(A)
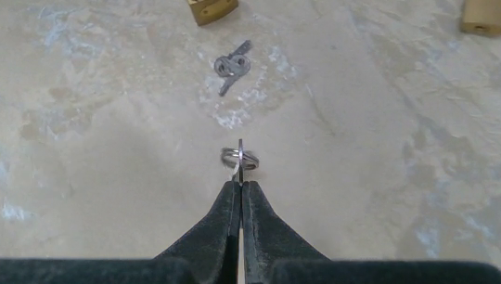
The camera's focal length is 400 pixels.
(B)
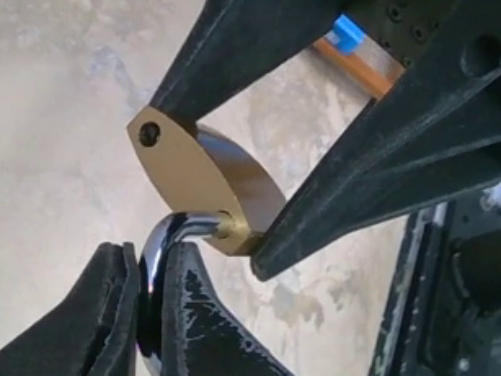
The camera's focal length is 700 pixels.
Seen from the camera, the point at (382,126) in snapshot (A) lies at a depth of 291 mm.
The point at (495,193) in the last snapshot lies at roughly 702 mm from the camera.
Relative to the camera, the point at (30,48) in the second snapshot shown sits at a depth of 424 mm.
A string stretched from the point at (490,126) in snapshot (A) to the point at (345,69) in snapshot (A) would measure 109 mm.
